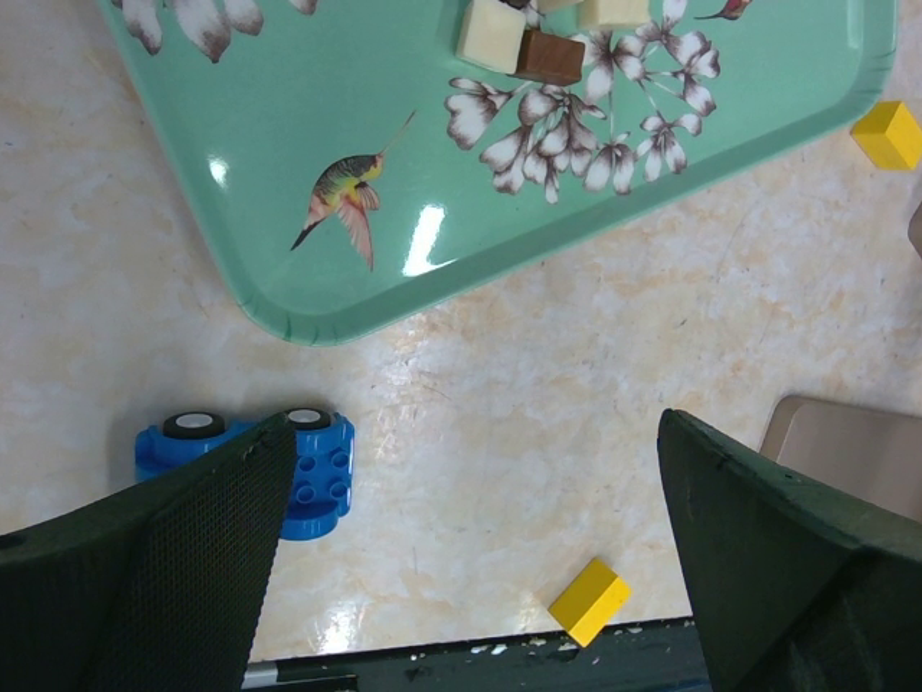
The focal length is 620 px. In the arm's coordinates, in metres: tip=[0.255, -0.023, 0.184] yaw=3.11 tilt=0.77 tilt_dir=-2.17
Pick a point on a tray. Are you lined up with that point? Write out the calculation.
Tray: pixel (277, 107)
Where the gripper would land if it went straight down: (313, 311)
Error right in the picture ≈ -0.012 m
Error up in the picture ≈ 0.090 m
Picture right, in the arm's axes = (cos(yaw), sin(yaw)) = (cos(3.11), sin(3.11)) = (-1.000, 0.032)
Picture up, in the arm's axes = (-sin(yaw), cos(yaw)) = (-0.032, -1.000)
Move = error right · picture right + error up · picture up = -0.012 · (-1.000, 0.032) + 0.090 · (-0.032, -1.000) = (0.009, -0.090) m
New position = tip + move = (0.255, -0.023) + (0.009, -0.090) = (0.264, -0.113) m
Length of the move = √(0.009² + (-0.090)²) = 0.090 m
Lined up (within 0.02 m)? 0.090 ≥ 0.02, so no
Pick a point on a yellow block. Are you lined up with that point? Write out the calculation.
Yellow block: pixel (595, 594)
Where the gripper would land if it went straight down: (313, 311)
Error right in the picture ≈ 0.175 m
Error up in the picture ≈ -0.206 m
Picture right, in the arm's axes = (cos(yaw), sin(yaw)) = (cos(3.11), sin(3.11)) = (-1.000, 0.032)
Picture up, in the arm's axes = (-sin(yaw), cos(yaw)) = (-0.032, -1.000)
Move = error right · picture right + error up · picture up = 0.175 · (-1.000, 0.032) + (-0.206) · (-0.032, -1.000) = (-0.168, 0.212) m
New position = tip + move = (0.255, -0.023) + (-0.168, 0.212) = (0.087, 0.189) m
Length of the move = √((-0.168)² + 0.212²) = 0.270 m
Lined up (within 0.02 m)? 0.270 ≥ 0.02, so no
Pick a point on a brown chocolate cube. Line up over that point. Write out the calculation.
Brown chocolate cube: pixel (553, 54)
Where the gripper would land if it went straight down: (313, 311)
Error right in the picture ≈ 0.114 m
Error up in the picture ≈ 0.120 m
Picture right, in the arm's axes = (cos(yaw), sin(yaw)) = (cos(3.11), sin(3.11)) = (-1.000, 0.032)
Picture up, in the arm's axes = (-sin(yaw), cos(yaw)) = (-0.032, -1.000)
Move = error right · picture right + error up · picture up = 0.114 · (-1.000, 0.032) + 0.120 · (-0.032, -1.000) = (-0.118, -0.116) m
New position = tip + move = (0.255, -0.023) + (-0.118, -0.116) = (0.137, -0.139) m
Length of the move = √((-0.118)² + (-0.116)²) = 0.165 m
Lined up to begin with (within 0.02 m)? 0.165 ≥ 0.02, so no
